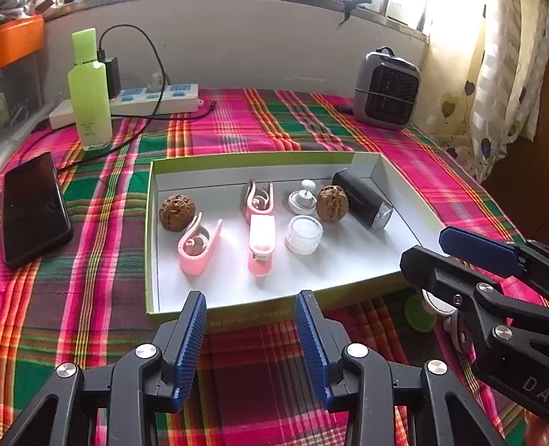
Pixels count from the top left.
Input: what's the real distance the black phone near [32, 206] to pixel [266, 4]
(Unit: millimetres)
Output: Approx. 557 millimetres
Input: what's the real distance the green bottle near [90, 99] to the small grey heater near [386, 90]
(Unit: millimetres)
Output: Approx. 438 millimetres
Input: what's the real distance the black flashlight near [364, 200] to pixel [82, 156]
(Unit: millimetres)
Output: Approx. 321 millimetres
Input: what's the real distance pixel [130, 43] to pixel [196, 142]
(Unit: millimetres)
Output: Approx. 356 millimetres
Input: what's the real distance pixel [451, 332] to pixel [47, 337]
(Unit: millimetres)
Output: Approx. 292 millimetres
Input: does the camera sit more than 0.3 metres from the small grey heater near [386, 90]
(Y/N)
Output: Y
